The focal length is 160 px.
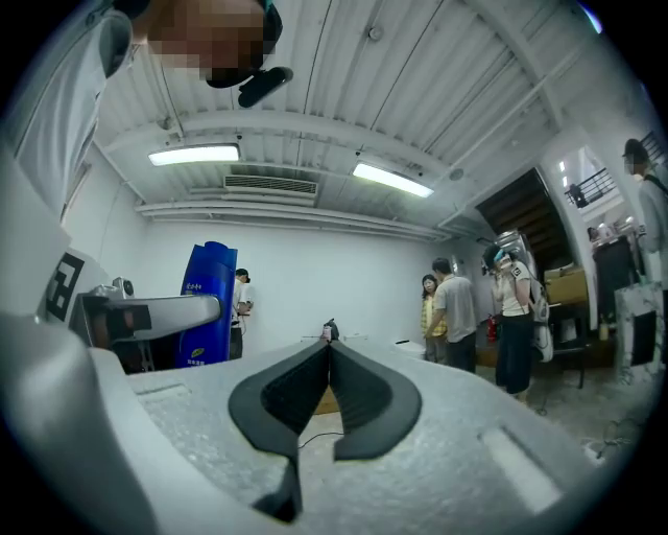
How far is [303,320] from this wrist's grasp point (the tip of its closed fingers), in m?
2.277

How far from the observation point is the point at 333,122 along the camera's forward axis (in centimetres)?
125.2

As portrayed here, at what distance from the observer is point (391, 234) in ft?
9.631

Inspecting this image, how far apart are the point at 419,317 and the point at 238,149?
3.738 metres

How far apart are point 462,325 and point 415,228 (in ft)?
6.564

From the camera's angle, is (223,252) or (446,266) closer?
(223,252)

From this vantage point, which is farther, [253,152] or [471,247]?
[471,247]

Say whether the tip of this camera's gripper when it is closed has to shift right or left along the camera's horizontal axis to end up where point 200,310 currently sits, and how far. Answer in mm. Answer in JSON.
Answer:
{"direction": "left", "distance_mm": 99}

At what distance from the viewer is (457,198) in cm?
229.6

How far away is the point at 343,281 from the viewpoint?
100.41 inches

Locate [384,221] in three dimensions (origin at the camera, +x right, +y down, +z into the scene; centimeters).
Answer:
(93.1, -74.5, 258.0)

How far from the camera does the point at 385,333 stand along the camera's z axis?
2.469m

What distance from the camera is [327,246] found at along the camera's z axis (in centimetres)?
266.4

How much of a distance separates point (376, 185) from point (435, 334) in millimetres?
2260

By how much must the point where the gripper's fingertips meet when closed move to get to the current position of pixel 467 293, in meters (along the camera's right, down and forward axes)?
(1.390, 0.240, 1.182)

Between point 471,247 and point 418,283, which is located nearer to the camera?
point 418,283

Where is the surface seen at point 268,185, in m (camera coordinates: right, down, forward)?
(-0.814, -1.038, 1.873)

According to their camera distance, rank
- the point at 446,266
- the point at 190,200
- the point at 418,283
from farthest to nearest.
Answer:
the point at 418,283
the point at 190,200
the point at 446,266

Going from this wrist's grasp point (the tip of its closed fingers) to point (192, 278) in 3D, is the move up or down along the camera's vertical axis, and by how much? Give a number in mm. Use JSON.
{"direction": "up", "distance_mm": 39}

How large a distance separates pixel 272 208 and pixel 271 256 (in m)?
0.731

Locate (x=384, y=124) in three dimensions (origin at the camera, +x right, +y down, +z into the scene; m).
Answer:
(0.573, -1.477, 1.297)

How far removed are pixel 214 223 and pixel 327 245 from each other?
1.976 m

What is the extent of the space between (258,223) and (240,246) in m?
0.469

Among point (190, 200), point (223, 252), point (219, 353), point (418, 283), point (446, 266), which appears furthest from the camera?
point (418, 283)

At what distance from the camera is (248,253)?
2.286 m

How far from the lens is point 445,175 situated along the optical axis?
1.579 metres

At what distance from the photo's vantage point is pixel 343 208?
275.9 cm
